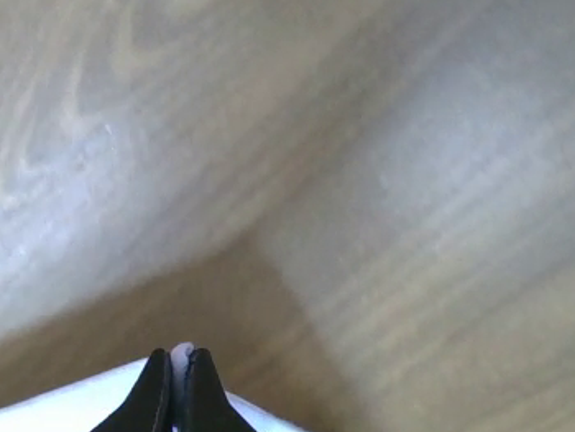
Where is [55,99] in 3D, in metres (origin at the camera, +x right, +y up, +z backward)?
(-0.064, 0.032, -0.175)

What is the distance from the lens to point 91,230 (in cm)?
18.7

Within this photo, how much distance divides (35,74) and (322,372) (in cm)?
12.2

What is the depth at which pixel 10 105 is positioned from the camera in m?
0.176

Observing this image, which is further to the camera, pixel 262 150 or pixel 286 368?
pixel 286 368

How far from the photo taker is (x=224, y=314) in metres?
0.196

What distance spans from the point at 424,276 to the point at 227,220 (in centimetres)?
5.9

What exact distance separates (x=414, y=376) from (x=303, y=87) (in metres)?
0.095

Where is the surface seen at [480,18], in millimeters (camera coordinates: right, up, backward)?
(47, 48, -172)

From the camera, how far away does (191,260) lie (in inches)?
7.50

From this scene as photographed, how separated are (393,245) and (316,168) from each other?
3.2 cm

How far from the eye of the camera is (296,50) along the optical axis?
173mm

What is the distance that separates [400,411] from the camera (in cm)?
20.7

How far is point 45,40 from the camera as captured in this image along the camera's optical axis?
6.72 inches

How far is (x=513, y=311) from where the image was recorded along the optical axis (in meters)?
0.196

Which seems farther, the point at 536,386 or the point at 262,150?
the point at 536,386

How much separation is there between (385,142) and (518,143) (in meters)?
0.035

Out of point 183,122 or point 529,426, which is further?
point 529,426

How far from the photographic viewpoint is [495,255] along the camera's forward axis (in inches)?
7.51

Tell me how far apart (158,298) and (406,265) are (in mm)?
74

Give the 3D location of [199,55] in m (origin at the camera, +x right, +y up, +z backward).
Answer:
(-0.024, 0.042, -0.173)
